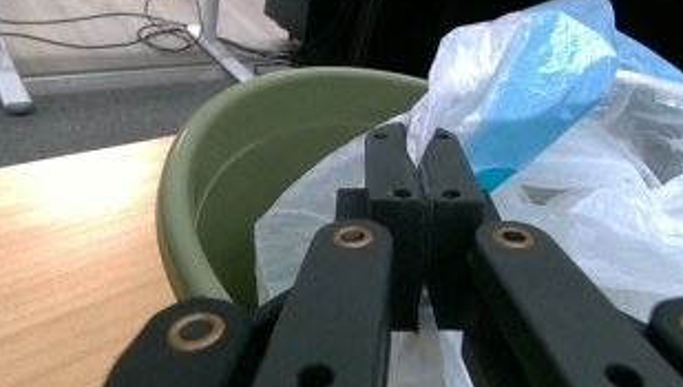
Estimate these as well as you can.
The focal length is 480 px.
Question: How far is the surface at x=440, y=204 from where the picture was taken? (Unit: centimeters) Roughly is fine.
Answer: The surface at x=440, y=204 sits about 8 cm away.

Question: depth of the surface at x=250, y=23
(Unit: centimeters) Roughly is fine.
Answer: It's about 237 cm away.

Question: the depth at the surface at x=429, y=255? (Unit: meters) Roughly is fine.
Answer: That's 0.09 m.

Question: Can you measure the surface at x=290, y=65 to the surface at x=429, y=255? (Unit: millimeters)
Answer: About 2104 mm.

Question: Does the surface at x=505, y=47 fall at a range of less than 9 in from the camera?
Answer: yes

